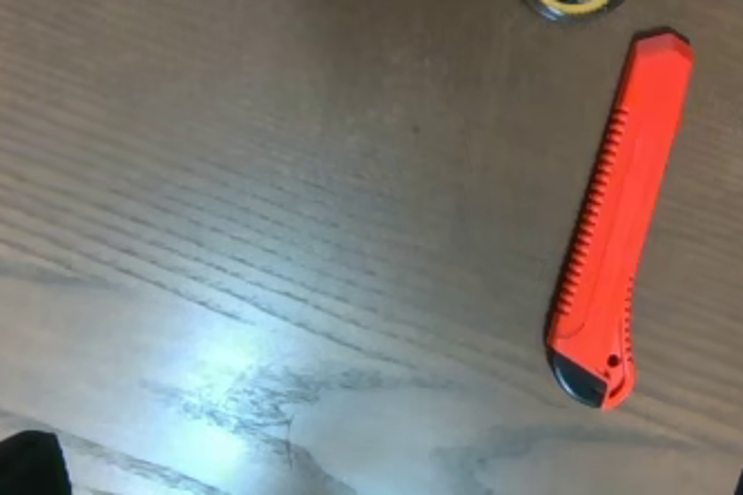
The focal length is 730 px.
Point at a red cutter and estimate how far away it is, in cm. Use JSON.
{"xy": [587, 333], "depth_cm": 28.3}
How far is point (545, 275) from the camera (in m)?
0.294
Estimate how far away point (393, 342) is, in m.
0.294
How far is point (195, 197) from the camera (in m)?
0.281
